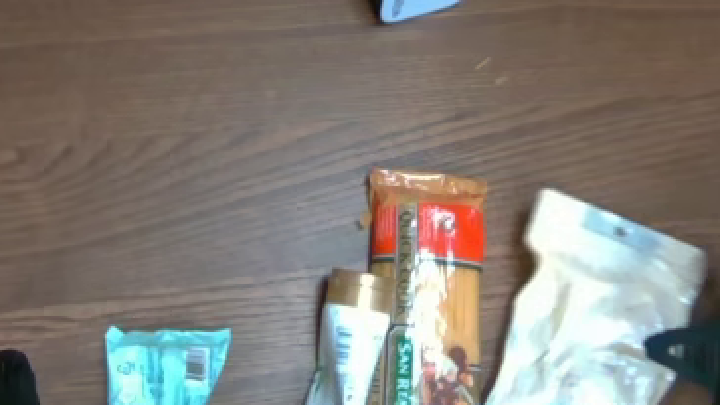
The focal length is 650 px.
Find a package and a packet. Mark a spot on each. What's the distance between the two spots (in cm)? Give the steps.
Package: pixel (612, 287), depth ≈ 51.5 cm
Packet: pixel (165, 364), depth ≈ 43.3 cm
Gap across the image ≈ 33.6 cm
Depth gap = 51.5 − 43.3 = 8.2 cm
Straight-line distance = √(gap across the image² + depth gap²) = √(33.6² + 8.2²) = 34.6 cm
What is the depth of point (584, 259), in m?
0.522
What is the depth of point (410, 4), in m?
0.566
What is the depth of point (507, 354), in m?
0.501
